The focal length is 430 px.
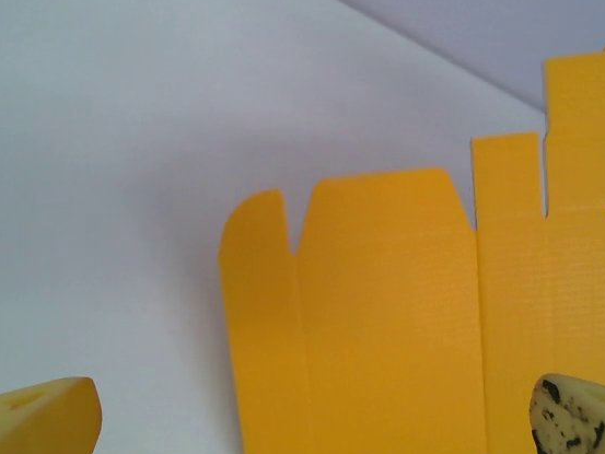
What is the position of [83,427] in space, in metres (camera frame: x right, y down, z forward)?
(-0.045, 0.042, 0.088)

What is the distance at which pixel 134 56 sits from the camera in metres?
0.314

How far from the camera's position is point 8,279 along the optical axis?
0.724 feet

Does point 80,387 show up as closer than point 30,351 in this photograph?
Yes

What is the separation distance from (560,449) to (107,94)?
30.7cm

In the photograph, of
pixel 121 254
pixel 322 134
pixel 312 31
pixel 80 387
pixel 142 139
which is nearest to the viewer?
pixel 80 387

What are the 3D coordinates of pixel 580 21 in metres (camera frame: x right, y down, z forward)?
(0.359, -0.265, 0.551)

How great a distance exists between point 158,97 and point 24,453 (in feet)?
0.917

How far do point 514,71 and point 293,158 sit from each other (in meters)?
0.458

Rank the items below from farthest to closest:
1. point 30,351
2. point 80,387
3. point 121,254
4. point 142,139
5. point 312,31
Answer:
point 312,31, point 142,139, point 121,254, point 30,351, point 80,387

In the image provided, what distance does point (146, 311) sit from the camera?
25.2 cm

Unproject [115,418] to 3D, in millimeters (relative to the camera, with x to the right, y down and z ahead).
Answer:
(-98, 101, 222)

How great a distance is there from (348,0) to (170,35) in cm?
24.8

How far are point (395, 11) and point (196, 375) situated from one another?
0.470m

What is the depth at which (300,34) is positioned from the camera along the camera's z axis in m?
0.431

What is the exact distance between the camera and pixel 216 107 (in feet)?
1.108

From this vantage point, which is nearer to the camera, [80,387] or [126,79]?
[80,387]

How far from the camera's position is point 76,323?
0.230 m

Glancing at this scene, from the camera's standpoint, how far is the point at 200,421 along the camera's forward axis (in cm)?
24.5

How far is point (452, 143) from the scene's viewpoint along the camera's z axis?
51.6cm

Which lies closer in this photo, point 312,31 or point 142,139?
point 142,139

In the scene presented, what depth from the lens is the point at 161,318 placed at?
255 millimetres

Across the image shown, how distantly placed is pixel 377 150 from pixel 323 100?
0.241 feet
